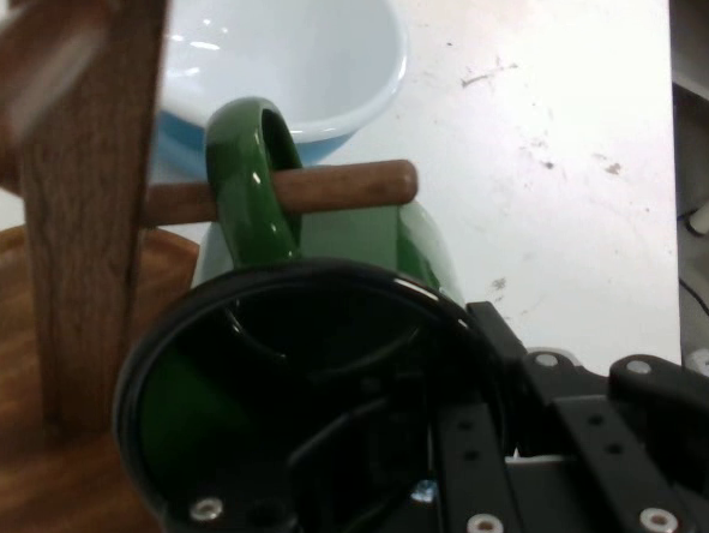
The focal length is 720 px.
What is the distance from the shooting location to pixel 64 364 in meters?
0.208

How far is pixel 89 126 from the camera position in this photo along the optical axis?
128 millimetres

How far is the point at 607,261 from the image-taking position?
40.2cm

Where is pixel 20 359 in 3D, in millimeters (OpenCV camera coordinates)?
(-119, 33, 261)

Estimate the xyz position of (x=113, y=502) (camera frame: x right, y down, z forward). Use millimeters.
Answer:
(-81, 79, 246)

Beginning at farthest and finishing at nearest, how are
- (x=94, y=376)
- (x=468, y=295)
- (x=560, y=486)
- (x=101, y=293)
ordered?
(x=468, y=295) → (x=94, y=376) → (x=101, y=293) → (x=560, y=486)

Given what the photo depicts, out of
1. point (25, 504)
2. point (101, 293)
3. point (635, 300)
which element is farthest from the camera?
point (635, 300)

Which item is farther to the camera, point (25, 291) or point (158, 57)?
point (25, 291)

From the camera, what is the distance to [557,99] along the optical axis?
0.460 metres

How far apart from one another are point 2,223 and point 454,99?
0.254m

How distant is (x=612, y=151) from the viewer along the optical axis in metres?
0.452

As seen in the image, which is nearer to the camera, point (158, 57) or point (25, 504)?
point (158, 57)

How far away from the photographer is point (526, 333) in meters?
0.357

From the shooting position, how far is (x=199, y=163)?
0.308 meters

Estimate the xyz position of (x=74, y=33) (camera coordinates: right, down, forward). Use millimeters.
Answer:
(-36, -30, 94)

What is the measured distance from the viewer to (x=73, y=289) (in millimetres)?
175

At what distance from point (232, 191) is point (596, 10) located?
45.8 centimetres

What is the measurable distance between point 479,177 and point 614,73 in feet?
0.537

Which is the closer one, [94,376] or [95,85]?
[95,85]

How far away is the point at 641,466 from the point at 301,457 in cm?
5.4

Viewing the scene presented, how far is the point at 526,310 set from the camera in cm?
36.5

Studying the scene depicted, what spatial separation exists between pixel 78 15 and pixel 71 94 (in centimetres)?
2.9

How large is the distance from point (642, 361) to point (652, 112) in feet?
1.260
